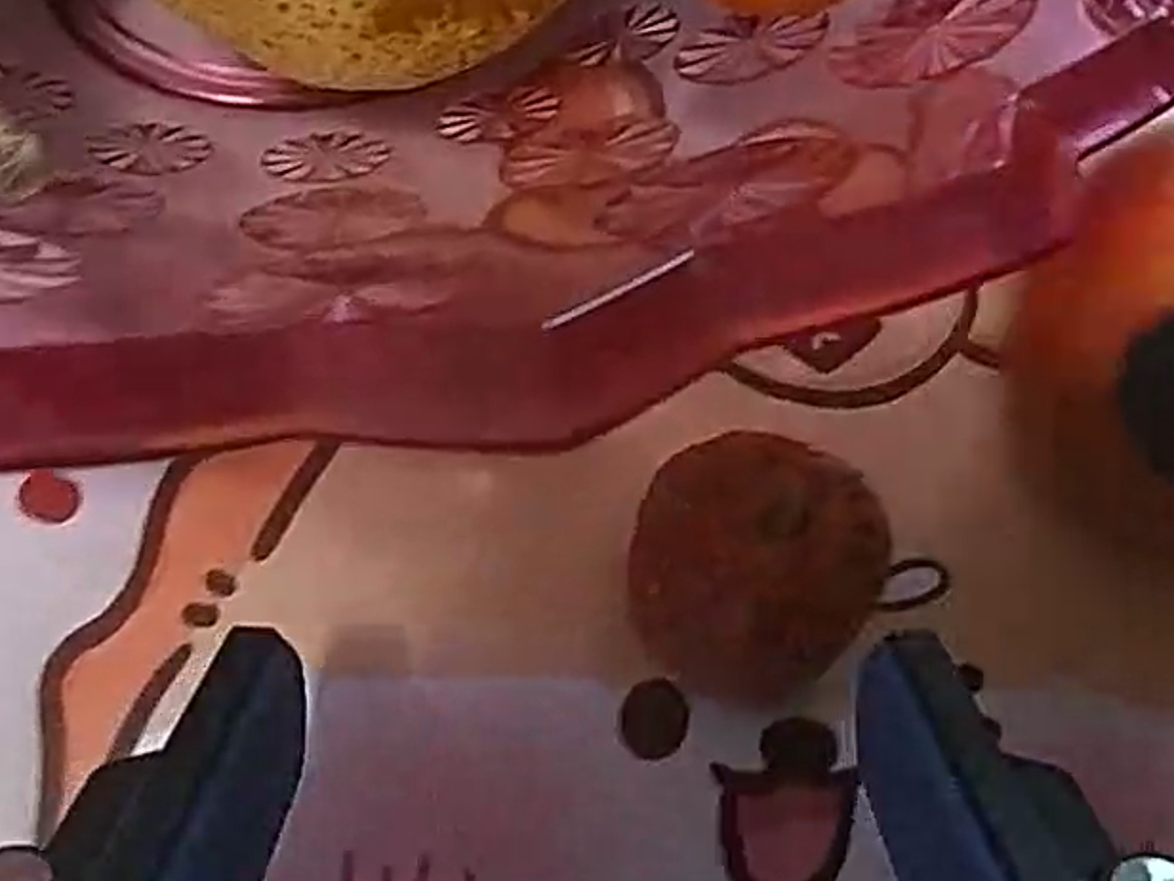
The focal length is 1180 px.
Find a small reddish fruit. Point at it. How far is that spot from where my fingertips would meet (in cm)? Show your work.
Where the fingertips would meet: pixel (562, 665), depth ≈ 13.1 cm
Small reddish fruit: pixel (757, 565), depth ≈ 13.5 cm
Forward = object depth − fingertip depth = 13.5 − 13.1 = 0.4 cm
Right of the fingertips ≈ 2.3 cm
Down from the fingertips ≈ -1.1 cm
Straight-line distance = √(forward² + right² + down²) = √(0.4² + 2.3² + (-1.1)²) = 2.6 cm
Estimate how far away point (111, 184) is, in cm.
14.5
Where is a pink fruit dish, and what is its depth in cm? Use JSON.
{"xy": [267, 307], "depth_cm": 8.7}
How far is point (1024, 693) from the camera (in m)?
0.15
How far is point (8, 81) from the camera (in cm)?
16.1
